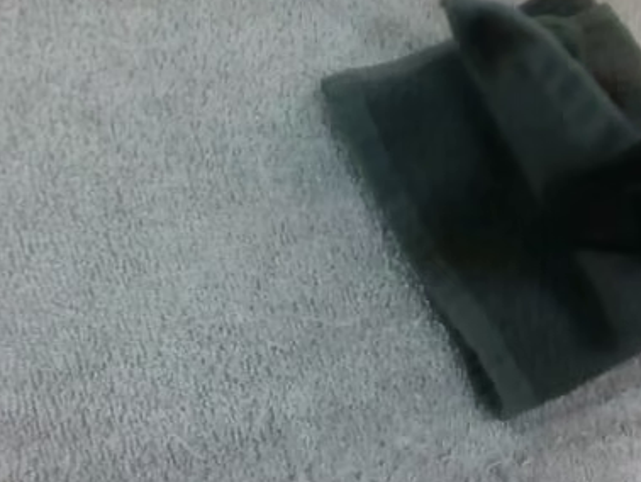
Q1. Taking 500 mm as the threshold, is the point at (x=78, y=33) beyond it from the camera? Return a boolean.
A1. False

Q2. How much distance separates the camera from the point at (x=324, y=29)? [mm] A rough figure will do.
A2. Around 393 mm.

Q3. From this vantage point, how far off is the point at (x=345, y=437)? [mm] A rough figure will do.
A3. Around 343 mm.

